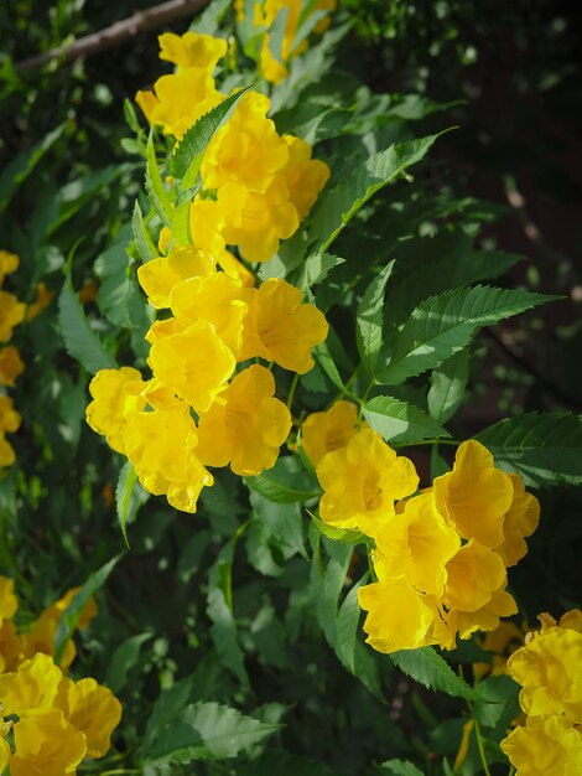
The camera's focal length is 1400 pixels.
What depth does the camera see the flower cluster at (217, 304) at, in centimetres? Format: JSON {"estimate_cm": 56.1}
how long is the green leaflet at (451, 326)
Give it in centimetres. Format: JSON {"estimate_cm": 8.1}
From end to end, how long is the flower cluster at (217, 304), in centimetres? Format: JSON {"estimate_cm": 19.0}
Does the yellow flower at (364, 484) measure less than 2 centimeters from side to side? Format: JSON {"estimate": false}
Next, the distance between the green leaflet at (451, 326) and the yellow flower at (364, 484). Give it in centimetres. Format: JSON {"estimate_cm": 7.4}
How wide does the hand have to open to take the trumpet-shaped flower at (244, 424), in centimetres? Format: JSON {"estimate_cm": 4.3}
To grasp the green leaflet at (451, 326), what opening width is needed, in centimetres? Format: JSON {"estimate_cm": 2.4}
